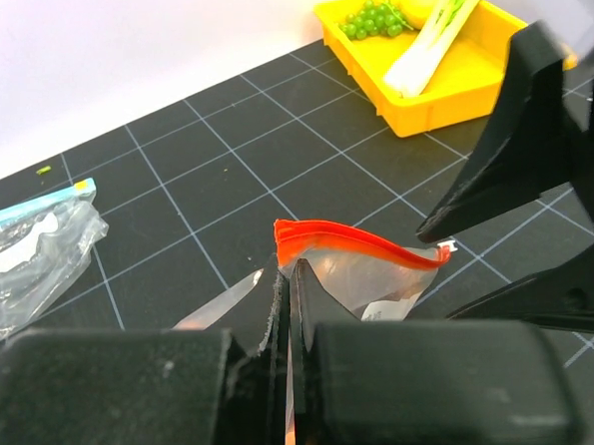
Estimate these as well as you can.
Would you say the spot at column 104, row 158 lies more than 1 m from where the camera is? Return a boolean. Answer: False
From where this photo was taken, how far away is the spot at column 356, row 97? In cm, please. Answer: 58.8
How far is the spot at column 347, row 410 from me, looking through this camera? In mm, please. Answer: 33
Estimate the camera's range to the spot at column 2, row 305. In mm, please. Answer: 395
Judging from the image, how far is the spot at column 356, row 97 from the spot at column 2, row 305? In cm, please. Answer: 51.3
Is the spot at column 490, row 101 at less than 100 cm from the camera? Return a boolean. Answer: True
